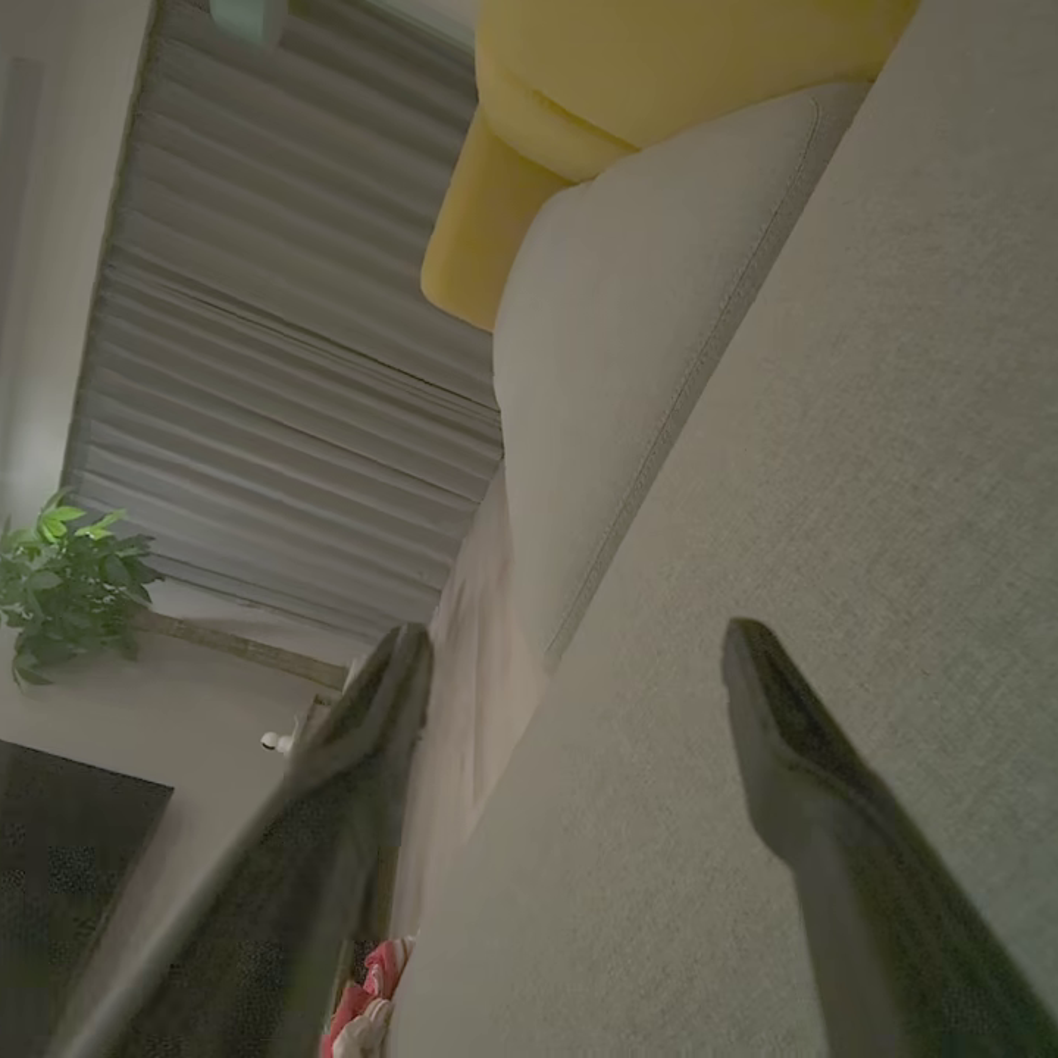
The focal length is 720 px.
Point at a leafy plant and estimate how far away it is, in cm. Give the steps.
Position in the image: (66, 575)
Edge pixels: (35, 684), (91, 520)
Apparent size = √((91 − 35)² + (684 − 520)²) = 173 px
True size ≈ 75.5 cm
Depth = focal length × true size / apparent size = 720 × 75.5 / 173 = 314.2 cm
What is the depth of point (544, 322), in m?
1.249
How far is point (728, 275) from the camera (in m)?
0.539
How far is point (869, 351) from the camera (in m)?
0.248
